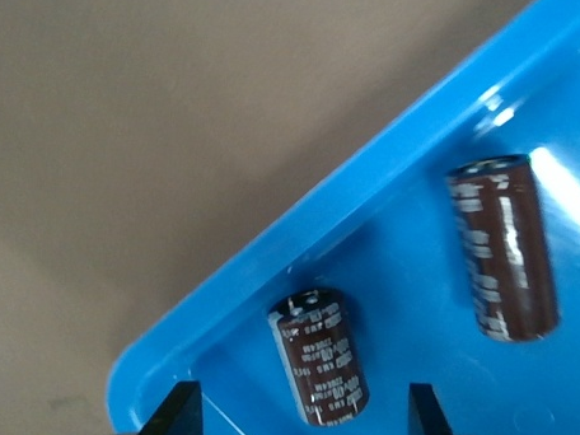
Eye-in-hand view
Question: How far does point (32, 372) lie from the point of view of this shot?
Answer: 240 millimetres or so.

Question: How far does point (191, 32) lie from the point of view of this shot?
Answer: 188 millimetres or so.

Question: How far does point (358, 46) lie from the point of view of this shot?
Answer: 178 millimetres or so.

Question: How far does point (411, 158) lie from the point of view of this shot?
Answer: 152 millimetres or so.

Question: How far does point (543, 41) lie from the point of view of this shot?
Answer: 137 millimetres or so.

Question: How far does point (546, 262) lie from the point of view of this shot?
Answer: 156 millimetres or so.

